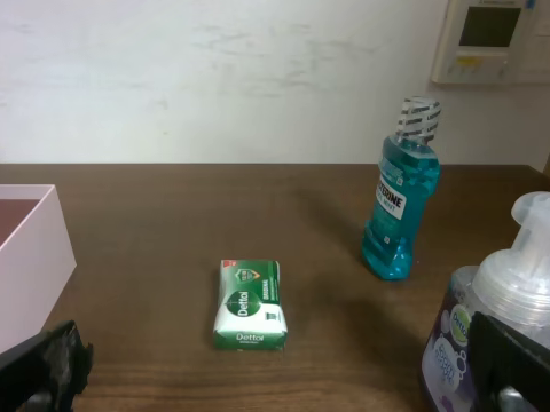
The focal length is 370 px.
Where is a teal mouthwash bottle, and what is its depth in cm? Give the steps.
Location: (409, 164)
Opposite edges: (386, 278), (424, 98)
Span in the image = √((424 - 386)² + (278 - 98)²) = 184 px
Real span ≈ 17.6 cm
Distance = focal length · real span / span in the image = 370 · 17.6 / 184 = 35.4 cm
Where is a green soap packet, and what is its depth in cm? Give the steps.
Location: (249, 319)
Opposite edges: (219, 304), (280, 304)
Span in the image = 280 - 219 = 61 px
Real span ≈ 4.9 cm
Distance = focal length · real span / span in the image = 370 · 4.9 / 61 = 29.7 cm
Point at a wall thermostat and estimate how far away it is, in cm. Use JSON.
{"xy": [507, 41], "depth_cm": 56.3}
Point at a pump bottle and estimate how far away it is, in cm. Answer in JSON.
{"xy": [513, 287], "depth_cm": 19.3}
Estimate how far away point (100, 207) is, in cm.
48.5
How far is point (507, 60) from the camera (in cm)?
57.9
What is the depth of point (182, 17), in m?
0.518
